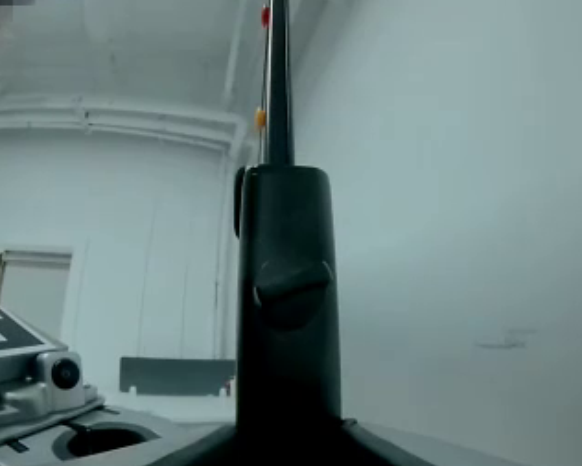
The depth at the spot at pixel (111,155) is 206 centimeters.
The depth at the spot at pixel (437,115) is 74 centimeters.
The depth at the spot at pixel (83,299) is 162 centimeters.
The depth at the spot at pixel (487,210) is 56 centimeters.
The depth at the spot at pixel (87,70) is 207 centimeters.
The depth at the spot at pixel (157,175) is 213 centimeters.
The direct distance between the spot at pixel (83,299) and the spot at pixel (111,155) works out to 117 centimeters.
The camera is separated from the spot at pixel (387,282) by 85 centimeters.
